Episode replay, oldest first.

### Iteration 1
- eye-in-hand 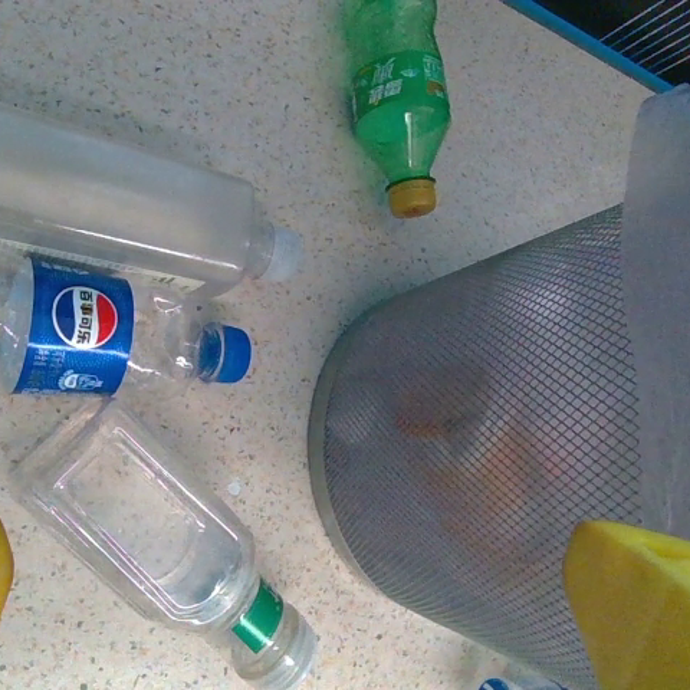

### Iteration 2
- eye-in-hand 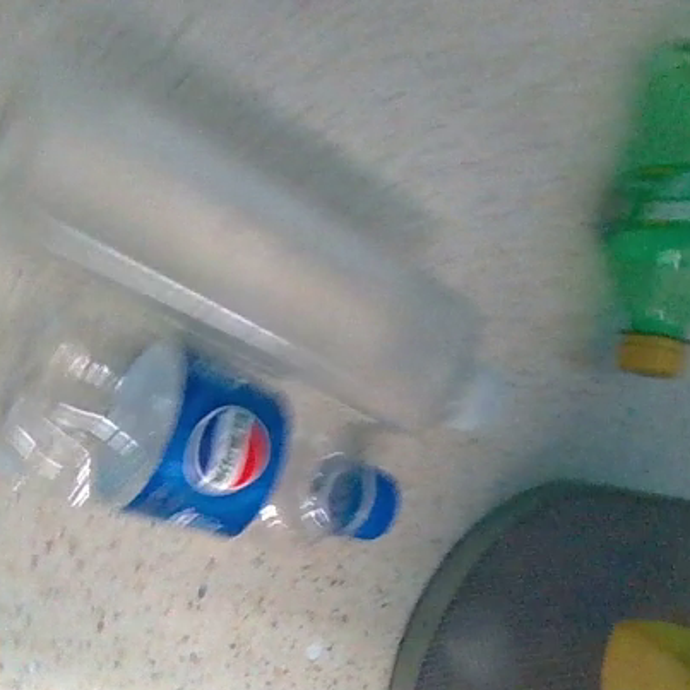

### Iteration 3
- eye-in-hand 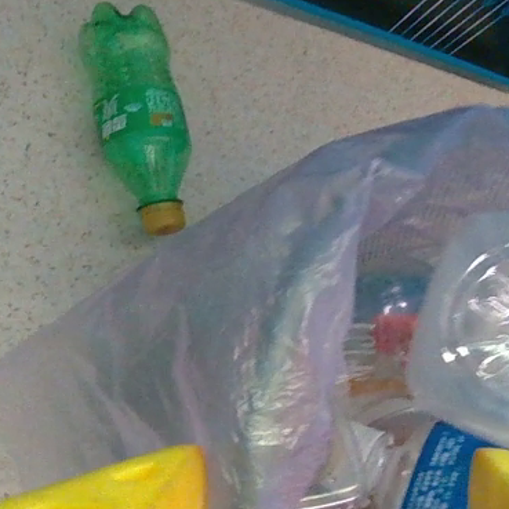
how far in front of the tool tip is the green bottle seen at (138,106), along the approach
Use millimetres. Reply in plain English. 297 mm.
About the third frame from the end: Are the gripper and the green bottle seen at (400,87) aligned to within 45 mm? no
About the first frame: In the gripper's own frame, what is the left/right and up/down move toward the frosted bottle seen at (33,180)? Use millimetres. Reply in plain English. About 103 mm left and 29 mm up.
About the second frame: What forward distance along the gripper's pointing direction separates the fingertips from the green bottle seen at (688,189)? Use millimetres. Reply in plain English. 245 mm in the pointing direction.
